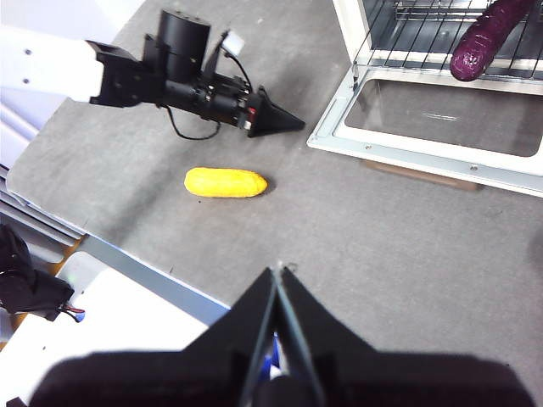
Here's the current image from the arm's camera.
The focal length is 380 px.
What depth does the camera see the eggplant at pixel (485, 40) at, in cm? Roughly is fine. Approx. 39 centimeters
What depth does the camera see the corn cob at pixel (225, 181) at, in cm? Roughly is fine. Approx. 54 centimeters
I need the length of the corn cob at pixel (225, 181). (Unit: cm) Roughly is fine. Approx. 13 centimeters
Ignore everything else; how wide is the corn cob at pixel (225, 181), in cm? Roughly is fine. Approx. 4 centimeters
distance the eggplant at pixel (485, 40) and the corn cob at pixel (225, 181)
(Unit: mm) Approx. 347 millimeters
